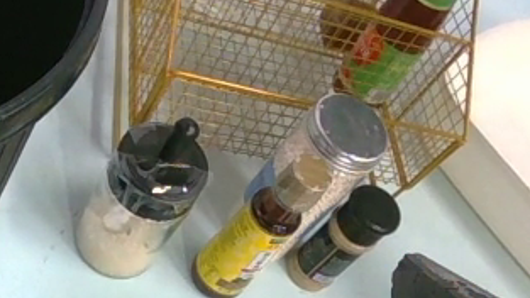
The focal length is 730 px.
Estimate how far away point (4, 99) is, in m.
0.364
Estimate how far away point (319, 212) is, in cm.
52.1
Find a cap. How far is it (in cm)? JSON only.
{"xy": [368, 217], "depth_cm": 51.6}
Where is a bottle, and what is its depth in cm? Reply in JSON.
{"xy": [242, 248], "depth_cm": 49.7}
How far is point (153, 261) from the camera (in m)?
0.541
